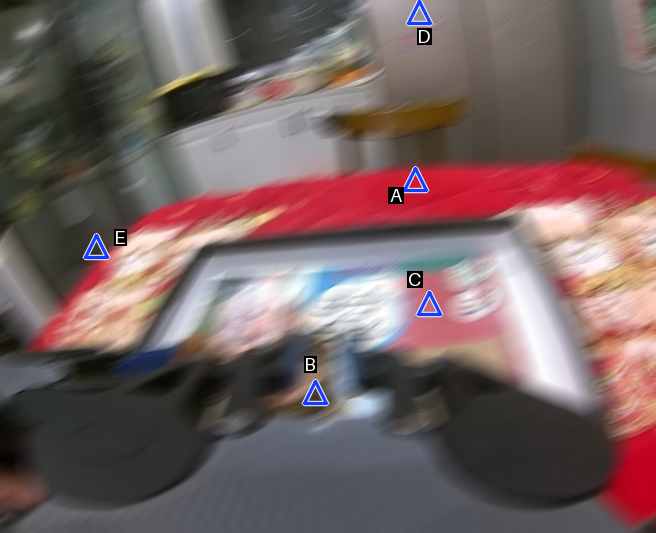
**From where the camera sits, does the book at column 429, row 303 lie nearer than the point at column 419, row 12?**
Yes.

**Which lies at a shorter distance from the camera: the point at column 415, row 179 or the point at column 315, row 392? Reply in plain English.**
The point at column 315, row 392 is closest.

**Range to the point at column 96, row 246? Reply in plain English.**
The camera is 136.5 cm from the point at column 96, row 246.

